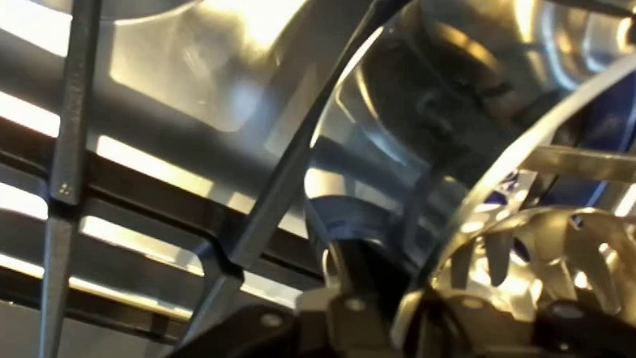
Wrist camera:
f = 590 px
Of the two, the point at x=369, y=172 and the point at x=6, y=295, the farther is the point at x=6, y=295.
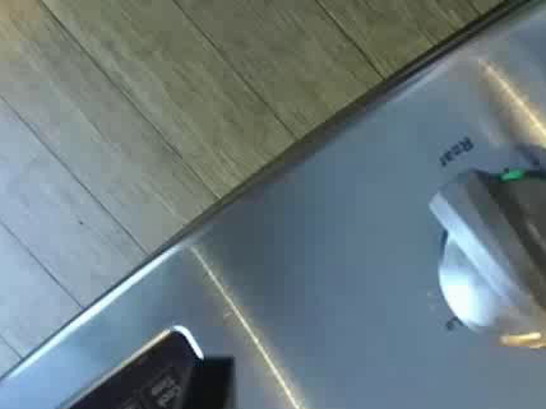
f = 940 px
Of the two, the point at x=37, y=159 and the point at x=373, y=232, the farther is the point at x=37, y=159.
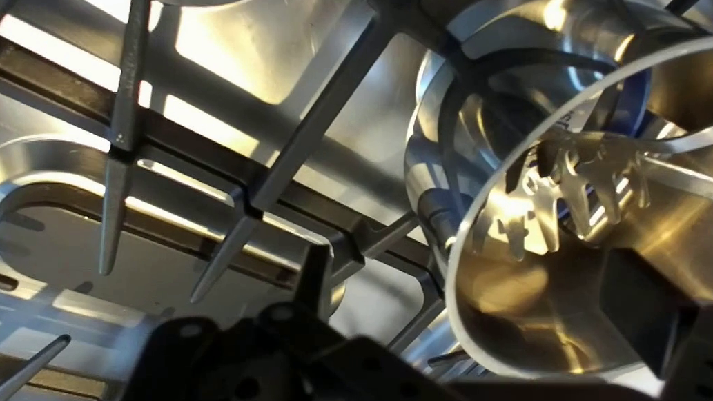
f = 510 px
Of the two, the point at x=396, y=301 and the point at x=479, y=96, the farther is the point at x=396, y=301.
